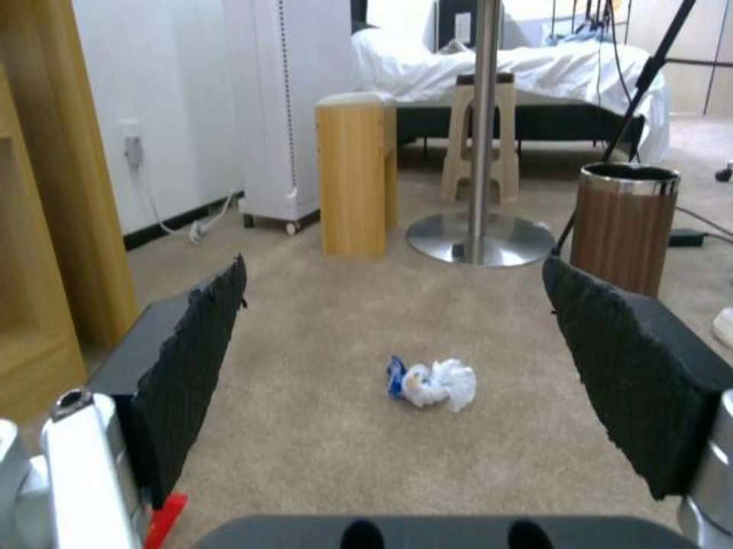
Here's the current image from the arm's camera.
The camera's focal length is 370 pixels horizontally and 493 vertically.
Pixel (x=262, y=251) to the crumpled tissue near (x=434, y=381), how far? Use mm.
865
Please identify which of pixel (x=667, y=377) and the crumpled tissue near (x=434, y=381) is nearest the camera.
pixel (x=667, y=377)
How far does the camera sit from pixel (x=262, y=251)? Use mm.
1330
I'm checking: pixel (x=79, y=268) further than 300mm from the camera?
Yes.
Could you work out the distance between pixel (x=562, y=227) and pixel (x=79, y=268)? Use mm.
1499
